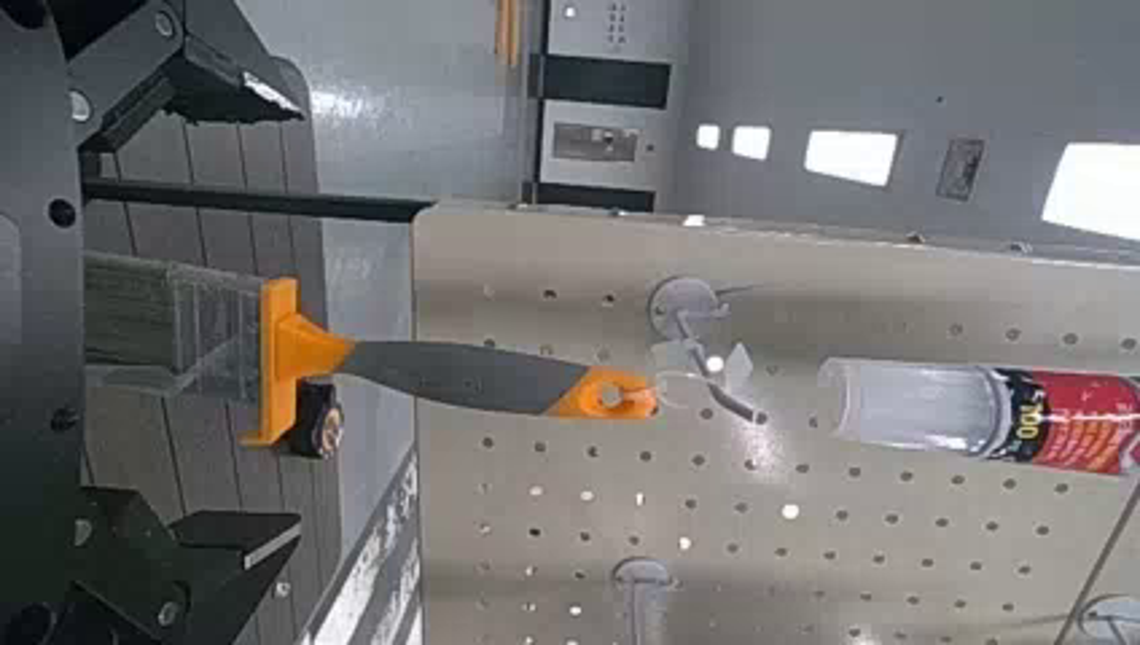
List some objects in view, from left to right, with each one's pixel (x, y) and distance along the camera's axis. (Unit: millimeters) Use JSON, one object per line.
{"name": "metal pegboard hook", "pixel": [676, 307], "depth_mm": 286}
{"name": "beige pegboard", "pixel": [781, 530], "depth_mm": 334}
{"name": "red white glue tube", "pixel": [1082, 423], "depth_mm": 198}

